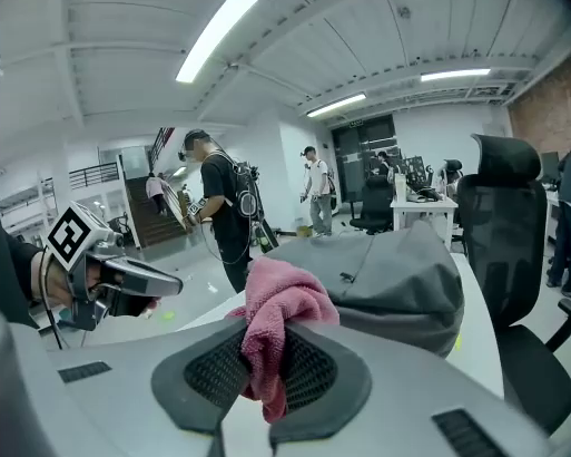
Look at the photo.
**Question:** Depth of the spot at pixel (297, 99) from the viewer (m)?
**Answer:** 3.20

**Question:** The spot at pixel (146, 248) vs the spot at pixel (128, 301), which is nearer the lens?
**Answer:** spot at pixel (128, 301)

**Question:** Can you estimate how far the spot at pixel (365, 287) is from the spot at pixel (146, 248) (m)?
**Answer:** 5.28

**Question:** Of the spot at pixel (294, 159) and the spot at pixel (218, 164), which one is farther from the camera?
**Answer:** spot at pixel (294, 159)

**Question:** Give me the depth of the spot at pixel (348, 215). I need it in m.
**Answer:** 4.63

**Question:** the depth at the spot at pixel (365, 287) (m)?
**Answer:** 0.24

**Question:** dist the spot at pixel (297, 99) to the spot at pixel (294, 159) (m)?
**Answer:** 1.36

